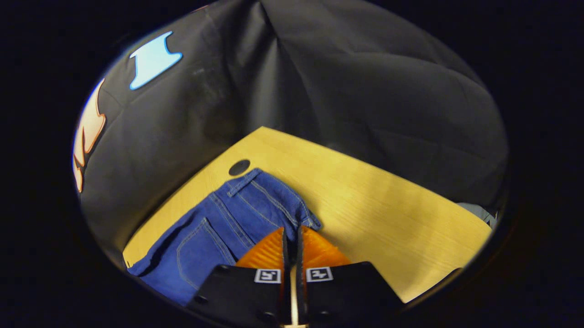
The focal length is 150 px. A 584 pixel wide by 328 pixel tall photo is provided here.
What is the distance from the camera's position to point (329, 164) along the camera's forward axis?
0.251 meters

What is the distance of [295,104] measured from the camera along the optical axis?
0.552 metres

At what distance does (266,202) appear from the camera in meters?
0.178

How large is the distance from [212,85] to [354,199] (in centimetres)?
45.2

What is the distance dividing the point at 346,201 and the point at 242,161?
257 millimetres

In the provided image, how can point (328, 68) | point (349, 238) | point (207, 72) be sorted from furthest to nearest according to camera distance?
point (328, 68)
point (207, 72)
point (349, 238)

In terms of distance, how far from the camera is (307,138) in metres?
0.670

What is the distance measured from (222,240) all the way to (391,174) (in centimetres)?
26.5

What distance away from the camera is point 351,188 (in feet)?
0.653

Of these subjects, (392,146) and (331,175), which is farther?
(392,146)

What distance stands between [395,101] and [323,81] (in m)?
0.293

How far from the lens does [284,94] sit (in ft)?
1.637

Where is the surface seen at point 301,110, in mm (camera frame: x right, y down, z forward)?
(38, -285, 590)

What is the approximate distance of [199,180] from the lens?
330 mm

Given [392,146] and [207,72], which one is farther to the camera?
[392,146]

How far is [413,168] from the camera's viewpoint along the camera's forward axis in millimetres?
456

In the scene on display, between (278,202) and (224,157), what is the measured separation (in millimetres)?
287

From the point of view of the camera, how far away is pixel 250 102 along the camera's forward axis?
427 millimetres

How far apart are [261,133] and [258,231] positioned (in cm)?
34.6

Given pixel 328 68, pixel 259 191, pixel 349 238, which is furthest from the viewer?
pixel 328 68

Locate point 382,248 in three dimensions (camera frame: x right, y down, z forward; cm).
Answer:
(10.3, 10.5, 12.0)

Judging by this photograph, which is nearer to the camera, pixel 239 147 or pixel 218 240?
pixel 218 240

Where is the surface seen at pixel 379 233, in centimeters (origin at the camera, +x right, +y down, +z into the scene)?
(10.4, 9.0, 13.4)
